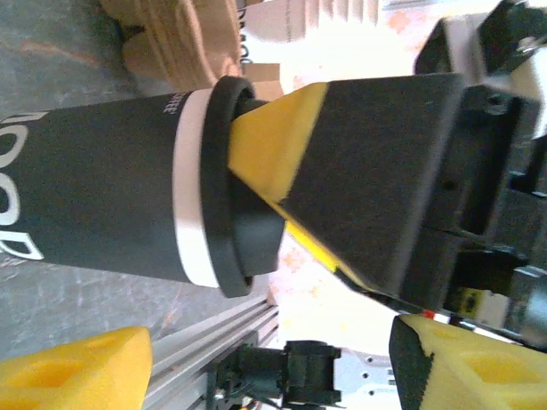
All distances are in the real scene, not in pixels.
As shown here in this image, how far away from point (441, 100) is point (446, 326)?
0.180 feet

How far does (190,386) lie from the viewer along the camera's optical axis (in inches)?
13.93

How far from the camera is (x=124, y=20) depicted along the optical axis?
0.228 m

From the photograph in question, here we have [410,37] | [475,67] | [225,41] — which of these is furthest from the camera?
[410,37]

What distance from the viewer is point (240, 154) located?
0.344 feet

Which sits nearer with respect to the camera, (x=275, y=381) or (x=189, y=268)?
(x=189, y=268)

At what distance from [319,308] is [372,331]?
0.394 feet

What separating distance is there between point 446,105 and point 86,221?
114 mm

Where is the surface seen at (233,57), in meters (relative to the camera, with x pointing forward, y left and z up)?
(0.290, 0.033, 0.123)

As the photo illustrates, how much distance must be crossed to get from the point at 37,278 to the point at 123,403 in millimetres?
134

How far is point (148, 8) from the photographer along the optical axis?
0.195 meters

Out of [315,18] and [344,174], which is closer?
[344,174]

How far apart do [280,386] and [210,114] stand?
1.374 feet

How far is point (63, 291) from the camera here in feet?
0.635

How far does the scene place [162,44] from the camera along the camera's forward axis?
208 mm

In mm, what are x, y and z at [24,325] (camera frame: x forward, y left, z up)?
(170, 124, -60)

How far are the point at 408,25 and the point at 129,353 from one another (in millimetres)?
959

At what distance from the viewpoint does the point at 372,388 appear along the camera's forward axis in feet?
1.307

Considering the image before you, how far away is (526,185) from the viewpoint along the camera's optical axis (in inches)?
3.88

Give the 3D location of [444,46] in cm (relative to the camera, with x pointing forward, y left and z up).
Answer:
(15.5, -7.5, 7.0)

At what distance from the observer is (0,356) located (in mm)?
158

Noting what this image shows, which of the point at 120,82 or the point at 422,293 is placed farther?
the point at 120,82

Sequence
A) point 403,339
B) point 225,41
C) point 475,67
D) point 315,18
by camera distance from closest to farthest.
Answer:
point 403,339 < point 475,67 < point 225,41 < point 315,18
